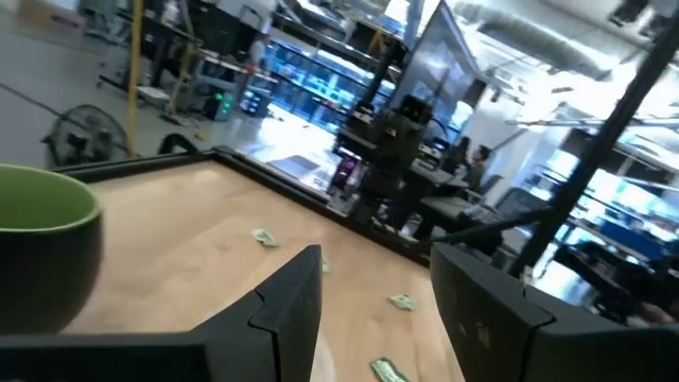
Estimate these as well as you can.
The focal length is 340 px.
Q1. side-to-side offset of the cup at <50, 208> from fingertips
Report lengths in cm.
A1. 22 centimetres left

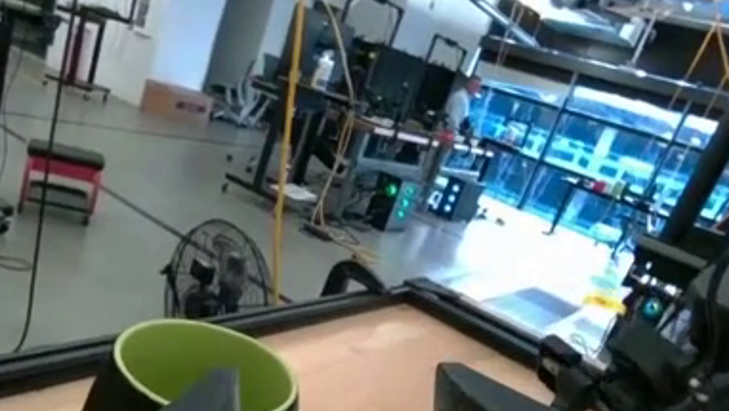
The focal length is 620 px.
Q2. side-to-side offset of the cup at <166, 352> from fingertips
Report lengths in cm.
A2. 6 centimetres left

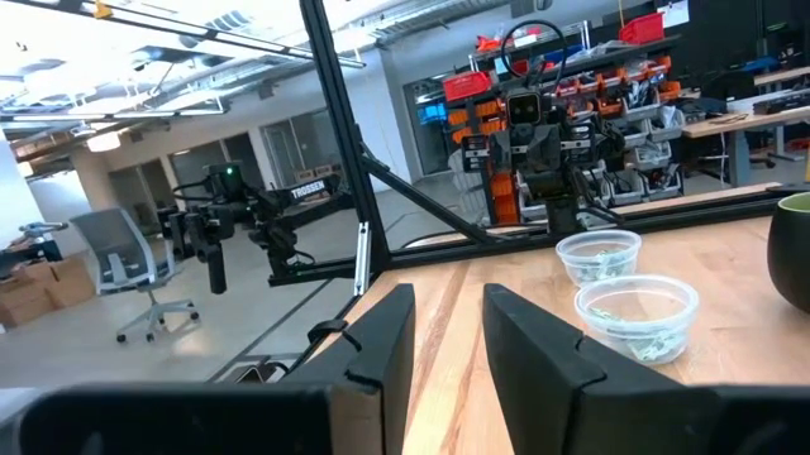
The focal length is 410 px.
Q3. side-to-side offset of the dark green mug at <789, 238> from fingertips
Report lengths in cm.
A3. 33 centimetres right

